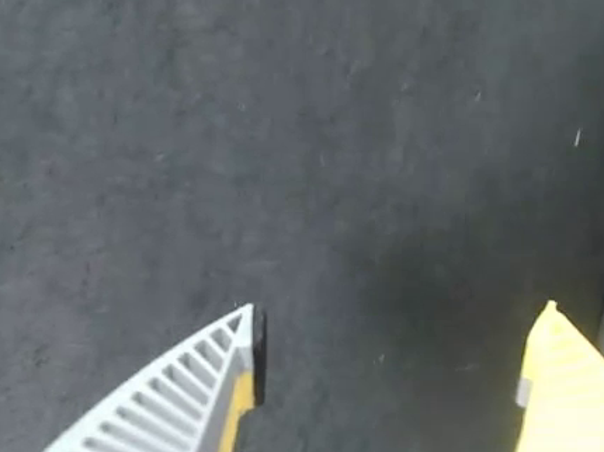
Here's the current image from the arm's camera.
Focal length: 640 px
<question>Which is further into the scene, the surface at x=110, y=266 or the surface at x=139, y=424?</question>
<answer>the surface at x=110, y=266</answer>
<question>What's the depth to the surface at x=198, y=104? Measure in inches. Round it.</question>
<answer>around 7in</answer>
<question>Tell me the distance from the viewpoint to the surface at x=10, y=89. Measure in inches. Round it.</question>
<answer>around 7in</answer>
